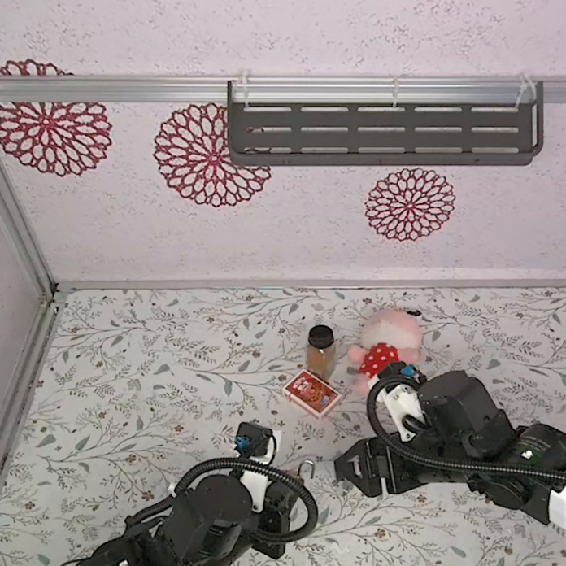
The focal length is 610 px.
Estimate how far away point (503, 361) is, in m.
1.122
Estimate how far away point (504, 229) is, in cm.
118.3
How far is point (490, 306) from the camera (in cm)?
120.4
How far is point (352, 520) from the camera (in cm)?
92.2
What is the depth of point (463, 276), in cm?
128.1
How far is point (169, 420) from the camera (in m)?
1.034
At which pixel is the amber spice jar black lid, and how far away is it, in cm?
(320, 346), 102.3 cm
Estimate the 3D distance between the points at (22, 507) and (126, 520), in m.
0.423
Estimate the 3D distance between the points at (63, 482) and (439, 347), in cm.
69.6
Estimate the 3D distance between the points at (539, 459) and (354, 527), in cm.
41.9
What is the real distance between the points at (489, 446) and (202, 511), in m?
0.285
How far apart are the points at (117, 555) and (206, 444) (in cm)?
45.2
